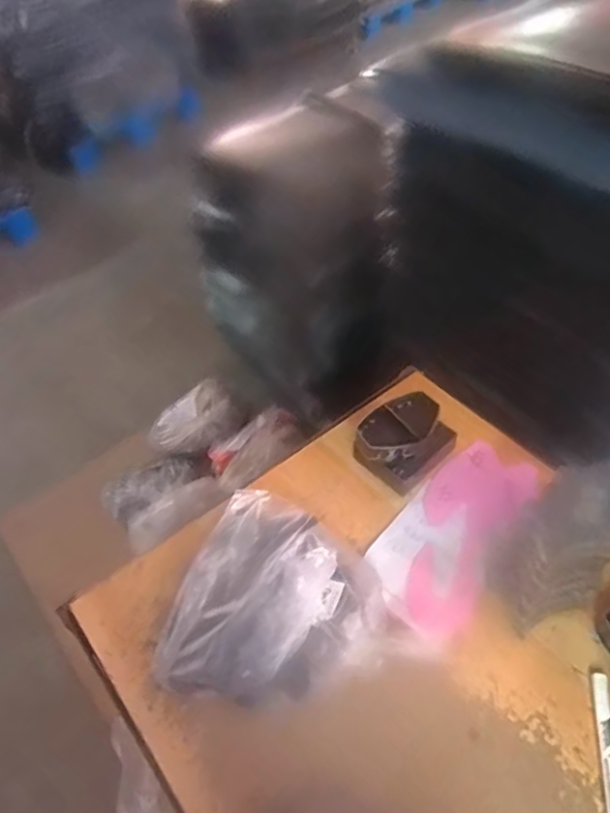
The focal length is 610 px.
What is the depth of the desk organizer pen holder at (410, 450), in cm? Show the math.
Edges: (369, 471), (438, 404)
Real size ≈ 13.2 cm
Size in pixels = sqrt((438 - 369)^2 + (471 - 404)^2) = 96 px
Distance from the camera = focal length * real size / size in pixels = 610 * 13.2 / 96 = 83.9 cm
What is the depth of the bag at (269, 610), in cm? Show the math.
Edges: (278, 497), (180, 693)
Real size ≈ 24.3 cm
Size in pixels = sqrt((278 - 180)^2 + (693 - 497)^2) = 219 px
Distance from the camera = focal length * real size / size in pixels = 610 * 24.3 / 219 = 67.7 cm
